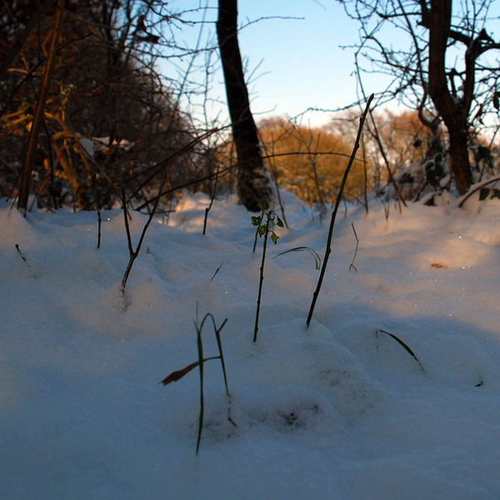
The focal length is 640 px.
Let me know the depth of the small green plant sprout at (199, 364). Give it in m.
0.515 meters.
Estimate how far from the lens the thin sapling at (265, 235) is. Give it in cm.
73.3 centimeters.
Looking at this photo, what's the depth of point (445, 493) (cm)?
45.6 centimeters.
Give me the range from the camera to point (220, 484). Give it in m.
0.463 meters.
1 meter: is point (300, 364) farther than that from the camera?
Nope.
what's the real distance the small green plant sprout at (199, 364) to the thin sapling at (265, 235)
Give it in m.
0.233 meters.
